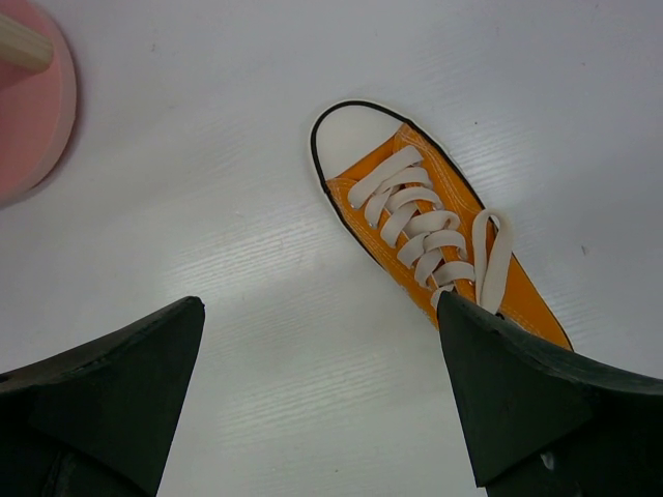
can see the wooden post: true
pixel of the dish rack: no dish rack visible
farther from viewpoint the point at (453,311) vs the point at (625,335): point at (625,335)
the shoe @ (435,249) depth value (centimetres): 23.8
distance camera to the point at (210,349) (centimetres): 33.5
